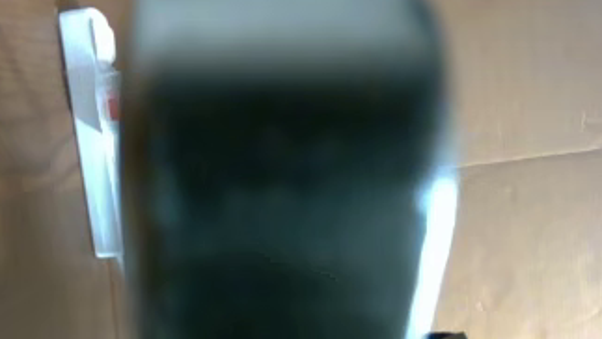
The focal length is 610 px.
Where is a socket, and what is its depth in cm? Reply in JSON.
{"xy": [86, 125], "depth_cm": 50.2}
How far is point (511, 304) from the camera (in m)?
0.900
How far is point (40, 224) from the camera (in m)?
0.416
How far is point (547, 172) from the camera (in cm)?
86.3
